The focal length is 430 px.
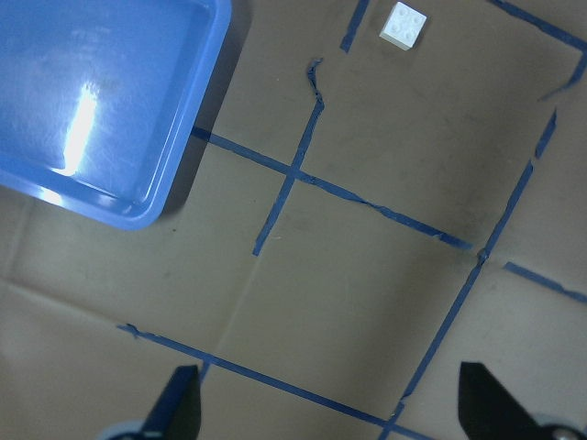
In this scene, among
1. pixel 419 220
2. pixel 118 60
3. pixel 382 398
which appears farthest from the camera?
pixel 382 398

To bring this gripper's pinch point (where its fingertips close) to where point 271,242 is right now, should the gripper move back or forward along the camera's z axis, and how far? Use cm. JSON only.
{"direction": "forward", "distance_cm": 31.7}

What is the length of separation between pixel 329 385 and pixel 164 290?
0.227m

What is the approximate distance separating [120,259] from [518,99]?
1.530ft

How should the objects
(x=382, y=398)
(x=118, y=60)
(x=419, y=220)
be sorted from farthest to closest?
(x=382, y=398) > (x=419, y=220) > (x=118, y=60)

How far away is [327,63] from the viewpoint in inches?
17.32

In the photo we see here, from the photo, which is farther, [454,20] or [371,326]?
[371,326]

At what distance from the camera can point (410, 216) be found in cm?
47.6

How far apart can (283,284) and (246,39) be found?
0.871 ft

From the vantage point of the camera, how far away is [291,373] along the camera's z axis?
51.1 cm

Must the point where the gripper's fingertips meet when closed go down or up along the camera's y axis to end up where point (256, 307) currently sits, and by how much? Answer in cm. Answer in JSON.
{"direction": "down", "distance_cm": 4.3}

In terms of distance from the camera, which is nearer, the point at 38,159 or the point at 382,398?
the point at 38,159

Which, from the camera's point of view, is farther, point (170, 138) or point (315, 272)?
point (315, 272)

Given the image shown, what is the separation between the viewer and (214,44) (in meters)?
0.403

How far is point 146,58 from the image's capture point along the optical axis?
0.433 metres

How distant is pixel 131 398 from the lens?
20.15 inches

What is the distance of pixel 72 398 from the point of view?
510mm

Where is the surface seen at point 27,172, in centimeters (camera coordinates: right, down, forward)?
(-27.7, -4.9, 43.9)

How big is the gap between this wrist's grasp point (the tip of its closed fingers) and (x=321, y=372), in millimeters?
374

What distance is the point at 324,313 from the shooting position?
497 mm

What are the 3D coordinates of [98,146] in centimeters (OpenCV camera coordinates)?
(-20.7, -7.8, 45.0)

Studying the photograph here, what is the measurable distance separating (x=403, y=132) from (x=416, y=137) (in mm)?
16

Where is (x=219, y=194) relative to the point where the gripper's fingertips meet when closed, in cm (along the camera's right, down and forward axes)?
(-9.4, -8.5, 30.5)

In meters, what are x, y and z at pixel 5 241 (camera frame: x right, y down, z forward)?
(-0.319, 0.024, 0.469)

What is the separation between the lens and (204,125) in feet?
1.473

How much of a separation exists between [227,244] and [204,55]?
0.647ft

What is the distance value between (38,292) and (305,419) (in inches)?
13.66
